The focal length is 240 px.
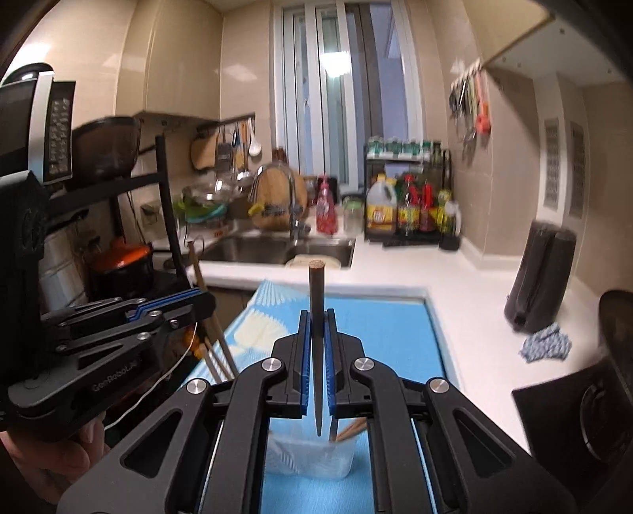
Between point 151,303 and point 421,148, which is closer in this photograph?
point 151,303

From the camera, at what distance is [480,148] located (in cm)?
62.3

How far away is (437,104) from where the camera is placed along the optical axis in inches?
35.40

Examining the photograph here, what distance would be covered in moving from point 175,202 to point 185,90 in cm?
57.5

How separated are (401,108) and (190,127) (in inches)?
46.00

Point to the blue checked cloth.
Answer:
(546, 342)

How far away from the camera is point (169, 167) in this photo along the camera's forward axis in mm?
1067

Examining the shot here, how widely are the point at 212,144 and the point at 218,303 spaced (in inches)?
35.67

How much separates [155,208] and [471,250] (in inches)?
52.50

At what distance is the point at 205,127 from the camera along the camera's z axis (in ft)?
3.789

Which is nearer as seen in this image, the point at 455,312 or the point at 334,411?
the point at 334,411

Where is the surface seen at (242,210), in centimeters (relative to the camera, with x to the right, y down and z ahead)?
(-40.3, -26.7, 127.3)

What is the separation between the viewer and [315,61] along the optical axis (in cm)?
101.6

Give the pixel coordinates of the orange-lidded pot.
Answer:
(127, 253)

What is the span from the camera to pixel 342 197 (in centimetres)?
122.4

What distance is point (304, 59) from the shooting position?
1.034 metres

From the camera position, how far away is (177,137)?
1.067 metres

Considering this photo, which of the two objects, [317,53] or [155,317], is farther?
[317,53]

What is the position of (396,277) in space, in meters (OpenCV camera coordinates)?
(0.244, 0.056, 0.712)

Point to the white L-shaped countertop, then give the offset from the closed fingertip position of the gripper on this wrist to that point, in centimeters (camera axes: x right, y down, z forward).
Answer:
(455, 285), offset (41.2, 4.2, 50.3)

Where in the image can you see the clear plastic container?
(313, 459)

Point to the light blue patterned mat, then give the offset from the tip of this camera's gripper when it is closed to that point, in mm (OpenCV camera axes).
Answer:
(396, 336), offset (186, 145, 396)
